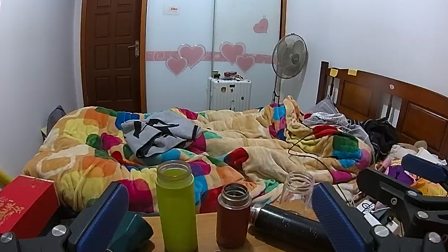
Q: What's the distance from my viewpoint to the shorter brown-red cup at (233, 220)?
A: Roughly 36 centimetres
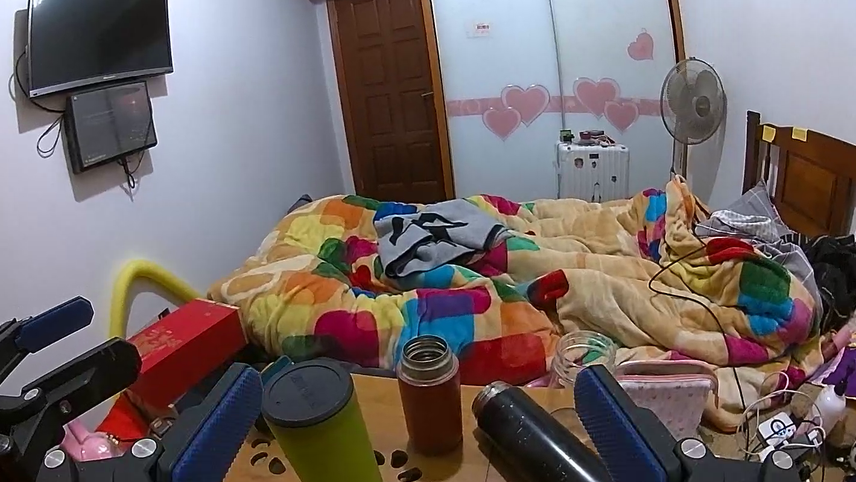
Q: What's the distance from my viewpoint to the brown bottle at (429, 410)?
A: Roughly 34 centimetres
